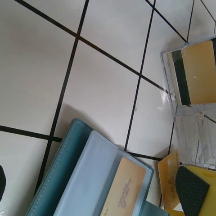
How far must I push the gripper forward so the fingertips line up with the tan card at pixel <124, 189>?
For the fingertips to be even with the tan card at pixel <124, 189>, the arm must advance 6.9 centimetres.
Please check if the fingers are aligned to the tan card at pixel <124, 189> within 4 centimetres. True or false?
False.
